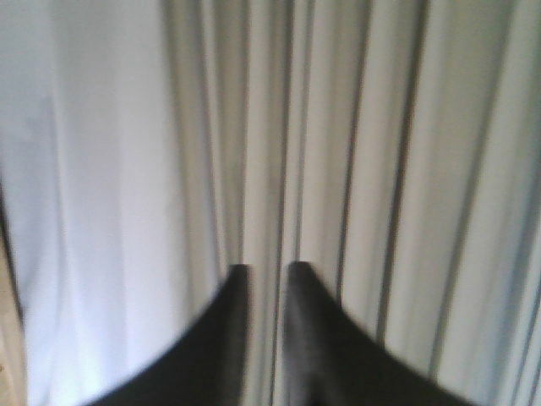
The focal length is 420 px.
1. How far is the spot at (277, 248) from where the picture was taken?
That's 94.1cm.
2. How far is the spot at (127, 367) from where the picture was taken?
That's 99.7cm.
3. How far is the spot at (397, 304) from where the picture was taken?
That's 96.8cm.
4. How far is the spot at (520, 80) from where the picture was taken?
That's 83.5cm.
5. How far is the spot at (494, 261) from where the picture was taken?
That's 90.5cm.
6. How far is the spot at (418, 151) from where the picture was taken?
That's 86.1cm.
